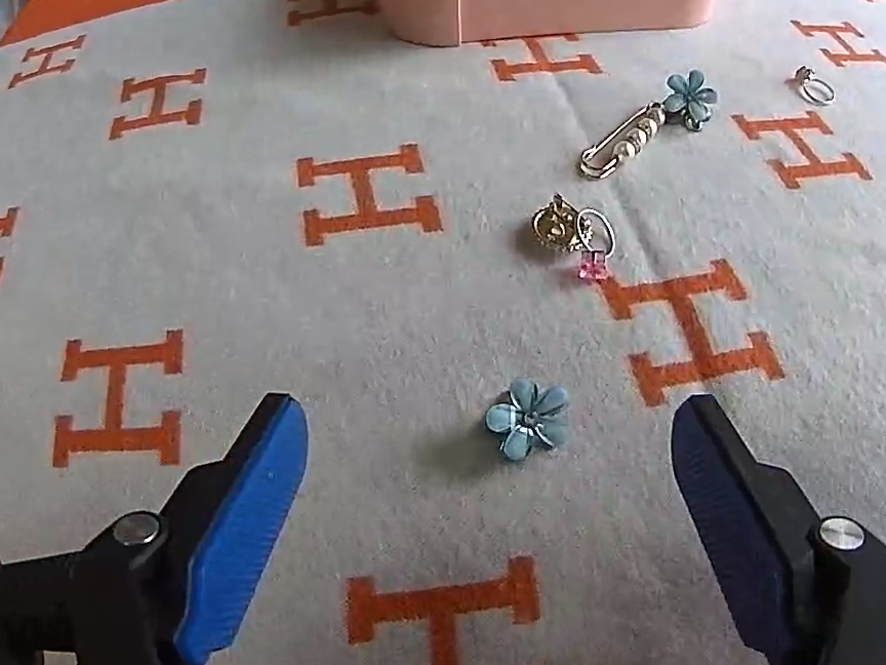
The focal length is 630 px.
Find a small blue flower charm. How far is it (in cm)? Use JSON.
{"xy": [527, 420], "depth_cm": 15.8}
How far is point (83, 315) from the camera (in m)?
0.181
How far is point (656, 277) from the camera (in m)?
0.191
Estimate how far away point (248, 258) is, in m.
0.197
